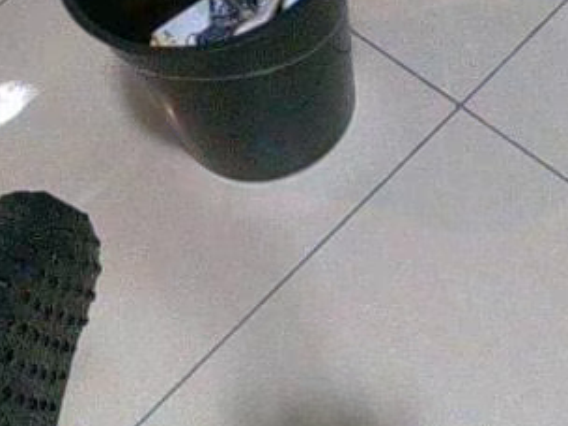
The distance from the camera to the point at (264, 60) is 23.6in.
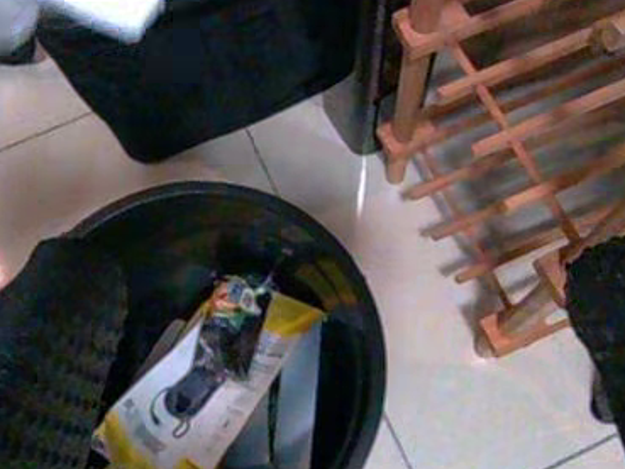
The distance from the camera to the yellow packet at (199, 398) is 21.7in.
